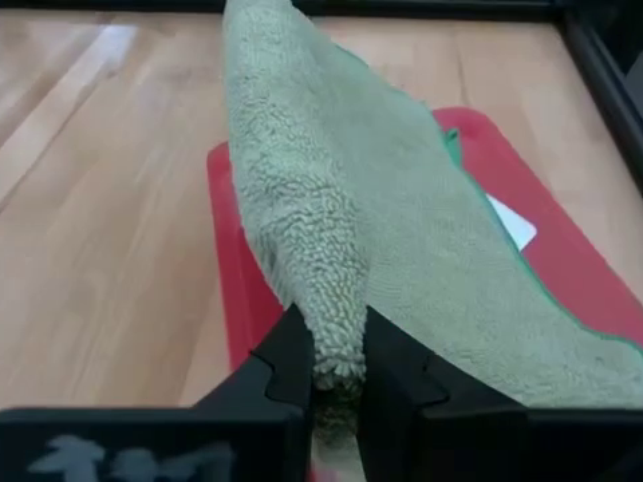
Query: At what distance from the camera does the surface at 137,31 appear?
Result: 20 in or so.
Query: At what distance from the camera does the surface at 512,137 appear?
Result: 15 in or so.
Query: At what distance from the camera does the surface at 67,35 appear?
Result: 20 in or so.
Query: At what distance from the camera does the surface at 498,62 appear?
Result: 19 in or so.
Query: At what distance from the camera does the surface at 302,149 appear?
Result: 5 in or so.
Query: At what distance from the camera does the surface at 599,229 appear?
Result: 13 in or so.
